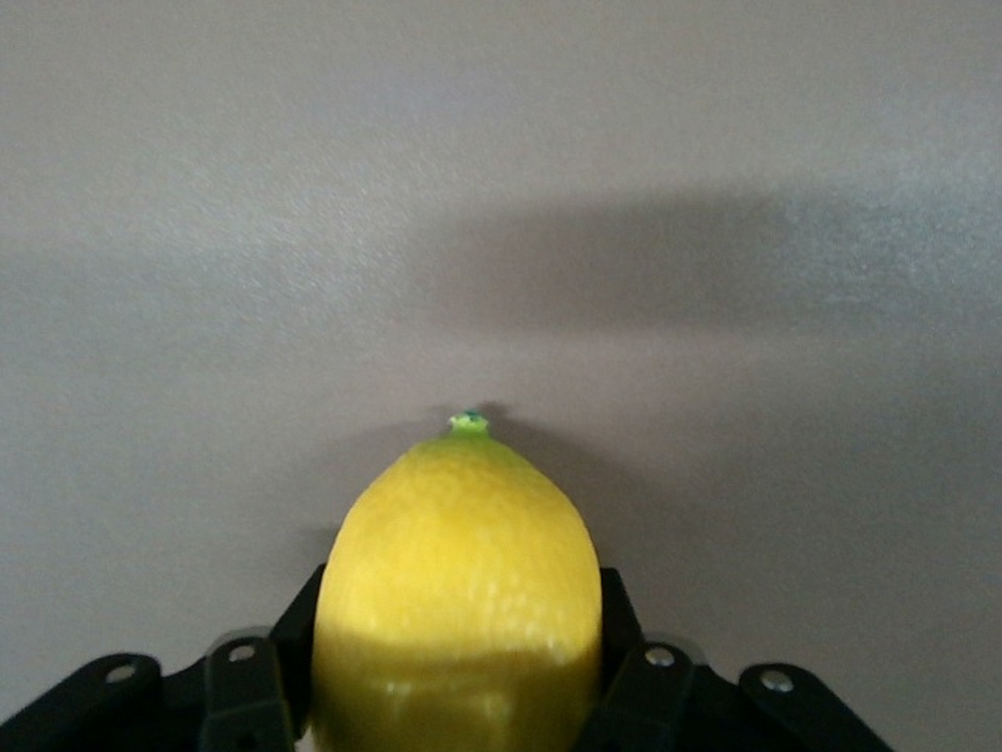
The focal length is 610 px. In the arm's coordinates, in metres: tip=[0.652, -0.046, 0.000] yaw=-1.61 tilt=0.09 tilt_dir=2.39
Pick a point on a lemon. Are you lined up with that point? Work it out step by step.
Lemon: at (457, 635)
Spot straight below the gripper: (468, 608)
Gap right in the image ≈ 0.006 m
Gap up in the image ≈ 0.030 m (as if seen from straight overhead; perspective puts the point's pixel below the landing spot)
Image right, in the arm's axes = (cos(yaw), sin(yaw)) = (cos(-1.61), sin(-1.61)) = (-0.039, -0.999)
Image up, in the arm's axes = (-sin(yaw), cos(yaw)) = (0.999, -0.039)
Move = gap right × image right + gap up × image up = 0.006 × (-0.039, -0.999) + 0.030 × (0.999, -0.039) = (0.030, -0.007) m
Target = tip + move = (0.652, -0.046) + (0.030, -0.007) = (0.682, -0.053) m
Length of the move = √(0.030² + (-0.007)²) = 0.031 m
Lined up (within 0.02 m)? 0.031 ≥ 0.02, so no
